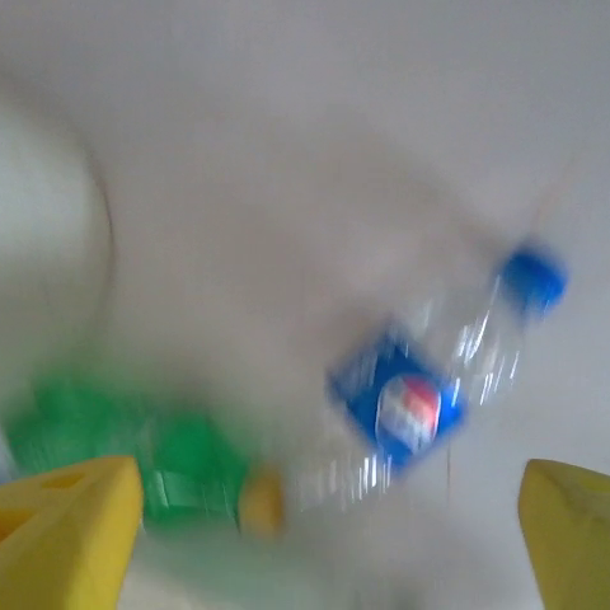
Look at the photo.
1. What's the straight-line gap from fingertip to the round whitish bag-lined bin @ (14,221)? A rough figure will do.
~23 cm.
2. is it lined up with the blue label @ (400,403) within 2.9 cm or not
No.
3. How far apart sideways are the gripper tips and the blue cap @ (534,278), and in what direction? A rough figure will do.
Right: 10 cm.
4. hmm, the green bottle @ (197,479)... left of my hand or right?
Left.
5. depth from camera for the blue label @ (400,403)
A rough figure will do.
~21 cm.
6. Looking down the gripper's axis, how far ahead of the tips is the blue cap @ (534,278)? A rough figure will do.
~15 cm.
7. How far forward of the tool tip is the green bottle @ (197,479), along the tool axis? A rough figure will do.
~11 cm.
